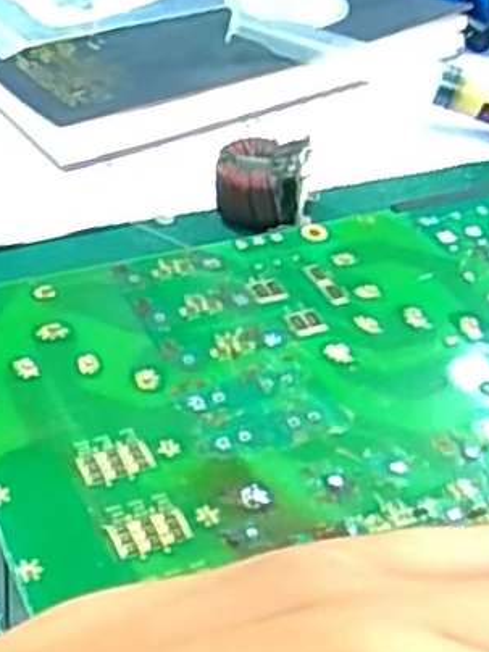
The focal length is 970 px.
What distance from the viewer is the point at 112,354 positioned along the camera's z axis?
0.727ft

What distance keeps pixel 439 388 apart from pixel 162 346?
0.065m

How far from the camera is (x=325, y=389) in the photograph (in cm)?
22.4

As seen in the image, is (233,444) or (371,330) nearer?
(233,444)

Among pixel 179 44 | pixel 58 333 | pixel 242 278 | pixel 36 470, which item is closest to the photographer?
pixel 36 470

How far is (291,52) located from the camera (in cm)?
39.7

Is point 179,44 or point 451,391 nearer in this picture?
point 451,391

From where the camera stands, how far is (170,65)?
387mm

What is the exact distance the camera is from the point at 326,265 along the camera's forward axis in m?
0.262

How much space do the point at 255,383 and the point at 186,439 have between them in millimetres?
25

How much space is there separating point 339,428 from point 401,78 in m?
0.263

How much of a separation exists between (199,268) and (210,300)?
0.013 meters

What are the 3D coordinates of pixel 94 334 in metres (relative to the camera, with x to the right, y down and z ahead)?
(-0.035, 0.002, 0.226)

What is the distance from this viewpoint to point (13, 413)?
0.668 ft

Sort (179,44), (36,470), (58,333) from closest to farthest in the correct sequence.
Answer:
(36,470), (58,333), (179,44)

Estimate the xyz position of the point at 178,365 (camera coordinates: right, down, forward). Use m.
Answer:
(-0.015, 0.009, 0.222)

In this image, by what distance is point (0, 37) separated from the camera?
0.375 metres

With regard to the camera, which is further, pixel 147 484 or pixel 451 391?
pixel 451 391

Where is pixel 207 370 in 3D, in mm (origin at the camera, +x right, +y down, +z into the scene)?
(-9, 10, 223)

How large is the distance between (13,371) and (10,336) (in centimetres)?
1.1

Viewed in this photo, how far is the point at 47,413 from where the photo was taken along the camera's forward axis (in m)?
0.205

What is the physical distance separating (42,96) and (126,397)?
188 mm

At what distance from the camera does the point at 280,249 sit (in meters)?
0.265
